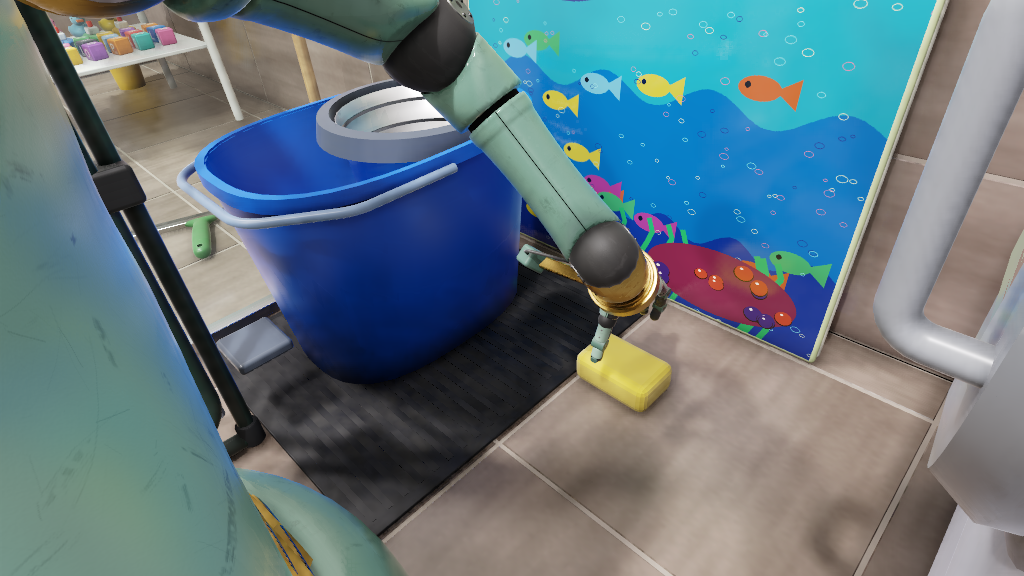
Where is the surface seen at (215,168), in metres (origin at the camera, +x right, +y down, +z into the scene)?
(-0.334, -0.134, 0.647)

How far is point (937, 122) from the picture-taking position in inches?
22.21

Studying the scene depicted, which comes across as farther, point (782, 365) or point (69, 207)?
point (782, 365)

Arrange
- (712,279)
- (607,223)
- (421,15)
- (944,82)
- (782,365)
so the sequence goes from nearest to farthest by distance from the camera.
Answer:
1. (421,15)
2. (607,223)
3. (944,82)
4. (782,365)
5. (712,279)

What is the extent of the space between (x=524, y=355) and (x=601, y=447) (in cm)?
16.8

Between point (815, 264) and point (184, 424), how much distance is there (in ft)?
2.22

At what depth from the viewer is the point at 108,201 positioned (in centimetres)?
47.6

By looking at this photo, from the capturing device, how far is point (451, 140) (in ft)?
2.04

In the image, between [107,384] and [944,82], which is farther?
[944,82]

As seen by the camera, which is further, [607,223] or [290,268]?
[290,268]

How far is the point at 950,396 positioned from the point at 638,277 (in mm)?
263

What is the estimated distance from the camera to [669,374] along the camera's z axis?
0.67 metres

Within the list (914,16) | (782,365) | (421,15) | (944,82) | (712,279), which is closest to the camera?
(421,15)

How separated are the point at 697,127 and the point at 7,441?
2.322 feet

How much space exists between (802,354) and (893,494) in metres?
0.19

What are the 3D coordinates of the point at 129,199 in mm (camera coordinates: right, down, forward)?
(-323, -75, 485)

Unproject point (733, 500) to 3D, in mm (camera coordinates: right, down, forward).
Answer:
(218, 209, 565)

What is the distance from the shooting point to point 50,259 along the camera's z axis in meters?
0.09

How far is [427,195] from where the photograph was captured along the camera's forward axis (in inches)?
23.74

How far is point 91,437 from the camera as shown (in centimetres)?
8.6

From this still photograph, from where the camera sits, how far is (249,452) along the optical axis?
65.2 centimetres

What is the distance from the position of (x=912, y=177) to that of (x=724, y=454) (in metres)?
0.35

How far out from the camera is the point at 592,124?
0.79m
